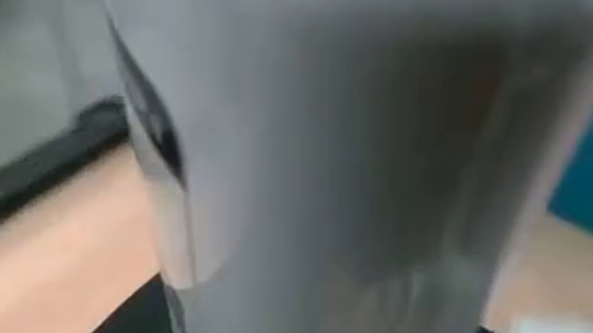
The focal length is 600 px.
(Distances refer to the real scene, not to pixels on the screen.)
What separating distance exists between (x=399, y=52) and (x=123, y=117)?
40.8cm

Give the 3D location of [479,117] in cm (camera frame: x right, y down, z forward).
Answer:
(1.3, -0.4, 4.6)

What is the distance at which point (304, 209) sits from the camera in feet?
0.159

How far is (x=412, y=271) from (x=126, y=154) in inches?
15.47

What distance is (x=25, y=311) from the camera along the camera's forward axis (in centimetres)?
31.0

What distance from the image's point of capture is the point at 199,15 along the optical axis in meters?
0.045

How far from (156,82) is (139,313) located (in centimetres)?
4.2

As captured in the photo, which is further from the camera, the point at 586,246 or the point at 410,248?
the point at 586,246

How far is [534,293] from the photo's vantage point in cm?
33.7

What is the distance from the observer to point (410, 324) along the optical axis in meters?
0.056

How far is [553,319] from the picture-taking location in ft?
1.061

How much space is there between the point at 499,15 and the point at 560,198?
13.57 inches

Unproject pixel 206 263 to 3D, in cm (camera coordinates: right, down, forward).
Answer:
(-0.9, 0.9, 5.6)

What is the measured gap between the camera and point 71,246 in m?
0.350

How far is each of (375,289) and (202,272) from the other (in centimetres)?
1.6

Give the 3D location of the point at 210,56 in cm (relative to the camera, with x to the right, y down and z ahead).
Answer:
(-0.7, -0.8, 4.6)

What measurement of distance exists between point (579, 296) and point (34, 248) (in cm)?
30.7

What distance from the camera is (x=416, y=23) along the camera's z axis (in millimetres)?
42

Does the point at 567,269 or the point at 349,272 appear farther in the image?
the point at 567,269

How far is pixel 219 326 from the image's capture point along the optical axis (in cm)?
5.9

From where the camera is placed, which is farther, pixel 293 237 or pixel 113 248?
pixel 113 248
